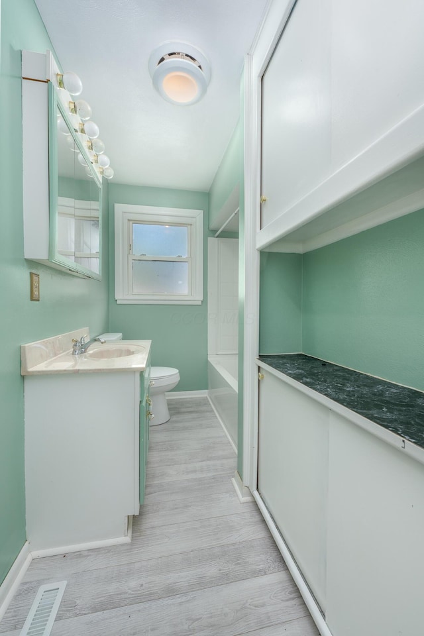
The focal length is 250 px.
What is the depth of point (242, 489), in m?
1.491
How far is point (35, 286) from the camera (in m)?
1.172
